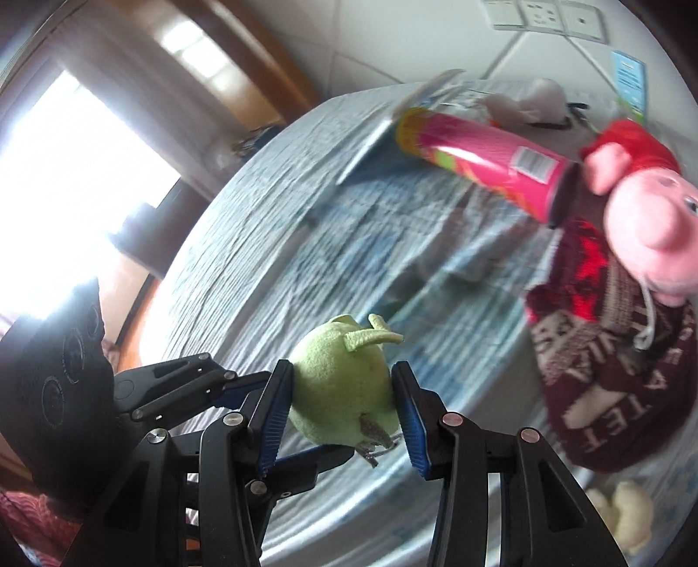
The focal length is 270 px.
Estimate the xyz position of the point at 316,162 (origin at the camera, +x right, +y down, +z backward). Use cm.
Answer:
(-5.1, -25.2, -45.2)

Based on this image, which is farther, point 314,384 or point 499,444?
point 314,384

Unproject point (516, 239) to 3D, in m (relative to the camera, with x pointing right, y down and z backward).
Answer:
(0.153, -0.052, -0.199)

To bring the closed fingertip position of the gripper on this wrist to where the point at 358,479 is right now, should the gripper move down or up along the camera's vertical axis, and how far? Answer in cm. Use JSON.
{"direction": "down", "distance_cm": 10.8}

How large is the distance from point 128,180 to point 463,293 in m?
1.988

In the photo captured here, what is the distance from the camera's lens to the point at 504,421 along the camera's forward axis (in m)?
0.147

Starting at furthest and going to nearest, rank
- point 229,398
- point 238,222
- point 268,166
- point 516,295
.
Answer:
point 268,166
point 238,222
point 516,295
point 229,398

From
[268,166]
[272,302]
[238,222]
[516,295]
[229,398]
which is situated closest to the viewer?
[229,398]

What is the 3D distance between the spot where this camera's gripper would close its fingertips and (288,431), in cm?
14.8

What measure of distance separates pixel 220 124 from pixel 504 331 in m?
1.842

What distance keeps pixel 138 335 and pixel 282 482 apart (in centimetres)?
378.4

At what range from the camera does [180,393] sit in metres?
0.124

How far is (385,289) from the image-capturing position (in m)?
0.241

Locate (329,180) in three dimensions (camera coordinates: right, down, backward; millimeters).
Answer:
(-23, -185, -393)

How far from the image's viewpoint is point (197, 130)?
1242 millimetres

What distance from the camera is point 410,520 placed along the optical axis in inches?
5.64

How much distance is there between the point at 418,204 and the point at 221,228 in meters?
0.450

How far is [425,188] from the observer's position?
284mm

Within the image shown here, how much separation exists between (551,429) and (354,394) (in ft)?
0.479

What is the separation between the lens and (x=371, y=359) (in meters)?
0.108

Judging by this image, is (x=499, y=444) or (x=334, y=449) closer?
(x=499, y=444)

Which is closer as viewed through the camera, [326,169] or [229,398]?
[229,398]

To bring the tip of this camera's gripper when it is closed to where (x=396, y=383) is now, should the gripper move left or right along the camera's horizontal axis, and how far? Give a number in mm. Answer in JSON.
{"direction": "right", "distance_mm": 20}

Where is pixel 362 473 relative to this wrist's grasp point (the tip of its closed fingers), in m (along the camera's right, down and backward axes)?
(0.014, 0.103, -0.052)

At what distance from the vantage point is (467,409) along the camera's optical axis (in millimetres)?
164

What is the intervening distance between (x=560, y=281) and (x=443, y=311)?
10.1 centimetres

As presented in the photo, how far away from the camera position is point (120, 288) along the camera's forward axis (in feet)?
9.754
